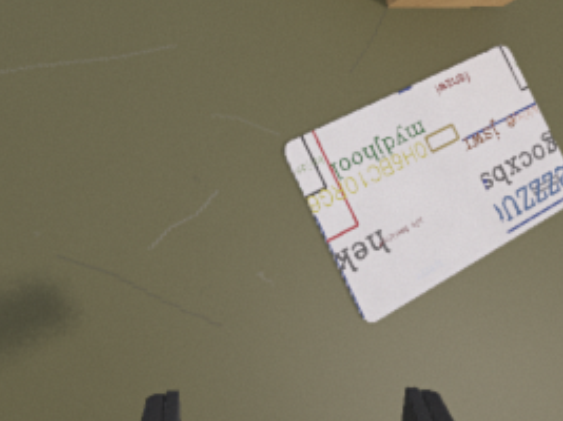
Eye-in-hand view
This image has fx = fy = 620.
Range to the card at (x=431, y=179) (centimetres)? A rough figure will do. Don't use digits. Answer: Nineteen centimetres
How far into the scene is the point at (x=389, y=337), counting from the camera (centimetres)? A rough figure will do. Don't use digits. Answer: Eighteen centimetres
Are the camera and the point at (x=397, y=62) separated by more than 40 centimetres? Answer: Nope
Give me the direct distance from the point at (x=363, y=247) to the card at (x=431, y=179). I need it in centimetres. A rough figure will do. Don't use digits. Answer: Three centimetres
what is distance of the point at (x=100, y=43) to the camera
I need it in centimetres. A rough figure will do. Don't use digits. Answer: Fifteen centimetres
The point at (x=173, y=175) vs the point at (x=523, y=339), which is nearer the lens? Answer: The point at (x=173, y=175)
